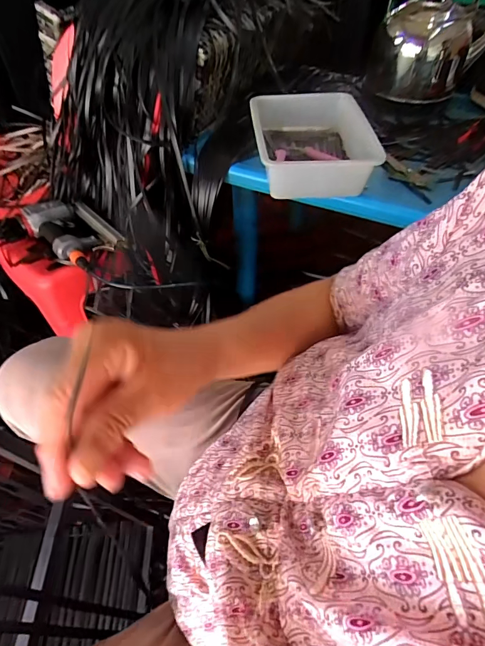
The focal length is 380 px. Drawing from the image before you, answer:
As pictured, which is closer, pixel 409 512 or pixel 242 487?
pixel 409 512

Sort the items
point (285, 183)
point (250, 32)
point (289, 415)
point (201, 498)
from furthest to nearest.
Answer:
1. point (250, 32)
2. point (285, 183)
3. point (201, 498)
4. point (289, 415)

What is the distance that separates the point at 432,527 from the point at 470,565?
0.056 feet

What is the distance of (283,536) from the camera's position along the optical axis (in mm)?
235

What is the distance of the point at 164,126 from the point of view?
2.430ft

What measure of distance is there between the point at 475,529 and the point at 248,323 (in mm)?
207

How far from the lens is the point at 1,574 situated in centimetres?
64.7

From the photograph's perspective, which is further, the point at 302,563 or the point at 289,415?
the point at 289,415

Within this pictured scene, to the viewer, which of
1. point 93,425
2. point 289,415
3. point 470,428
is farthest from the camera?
point 289,415

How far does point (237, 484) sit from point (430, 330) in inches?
7.18

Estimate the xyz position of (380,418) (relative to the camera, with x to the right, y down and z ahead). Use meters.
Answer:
(0.072, 0.050, 0.200)

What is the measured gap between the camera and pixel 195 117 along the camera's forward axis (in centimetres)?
81.2

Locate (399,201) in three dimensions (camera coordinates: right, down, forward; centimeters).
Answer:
(28.9, -22.3, 70.4)

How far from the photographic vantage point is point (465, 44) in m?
0.85

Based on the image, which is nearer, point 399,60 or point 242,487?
point 242,487

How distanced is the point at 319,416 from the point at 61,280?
71.7 centimetres

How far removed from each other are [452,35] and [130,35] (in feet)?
2.26

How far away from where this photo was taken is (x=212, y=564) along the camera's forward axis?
0.27m

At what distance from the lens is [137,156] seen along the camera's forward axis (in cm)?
76.4

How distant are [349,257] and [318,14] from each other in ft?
2.56

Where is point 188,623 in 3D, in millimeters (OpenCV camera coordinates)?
(-49, 269, 343)

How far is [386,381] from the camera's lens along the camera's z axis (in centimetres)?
21.0

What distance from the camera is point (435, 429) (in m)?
0.18
